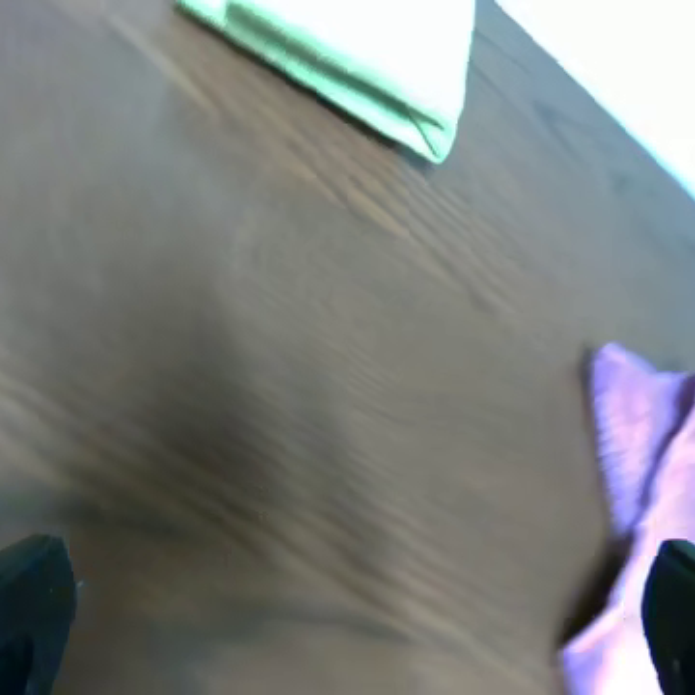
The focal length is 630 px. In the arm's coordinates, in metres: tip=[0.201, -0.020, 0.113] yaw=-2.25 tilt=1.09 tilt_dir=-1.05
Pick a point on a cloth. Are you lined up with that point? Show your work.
Cloth: pixel (676, 483)
Spot straight below the gripper: (103, 633)
Offset right in the picture ≈ 0.312 m
Offset up in the picture ≈ 0.099 m
Picture right, in the arm's axes = (cos(yaw), sin(yaw)) = (cos(-2.25), sin(-2.25)) = (-0.628, -0.778)
Picture up, in the arm's axes = (-sin(yaw), cos(yaw)) = (0.778, -0.628)
Move = offset right × picture right + offset up × picture up = 0.312 × (-0.628, -0.778) + 0.099 × (0.778, -0.628) = (-0.119, -0.305) m
Target = tip + move = (0.201, -0.020) + (-0.119, -0.305) = (0.082, -0.325) m
Length of the move = √((-0.119)² + (-0.305)²) = 0.327 m
Lined up (within 0.02 m)? 0.327 ≥ 0.02, so no
